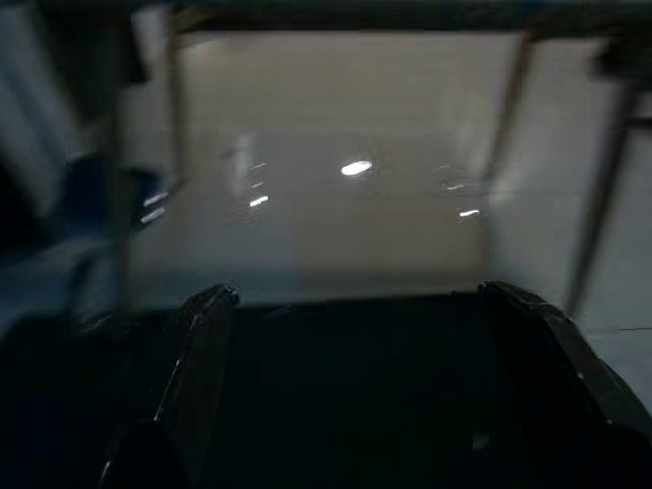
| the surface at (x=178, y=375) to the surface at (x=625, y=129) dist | 35.0 inches. |
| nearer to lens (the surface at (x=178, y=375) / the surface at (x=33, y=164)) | The surface at (x=178, y=375). |
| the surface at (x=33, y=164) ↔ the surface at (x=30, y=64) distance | 9.8 inches. |
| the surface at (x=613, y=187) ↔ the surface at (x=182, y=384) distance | 36.1 inches. |
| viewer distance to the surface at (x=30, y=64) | 40.7 inches. |
